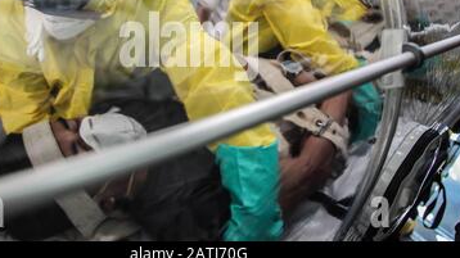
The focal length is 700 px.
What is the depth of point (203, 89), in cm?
137.7
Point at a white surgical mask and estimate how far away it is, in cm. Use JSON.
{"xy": [50, 28], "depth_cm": 132.3}
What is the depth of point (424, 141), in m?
1.744
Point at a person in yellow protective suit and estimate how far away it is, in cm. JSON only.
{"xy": [91, 48], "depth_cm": 135.7}
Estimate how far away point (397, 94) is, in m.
1.667
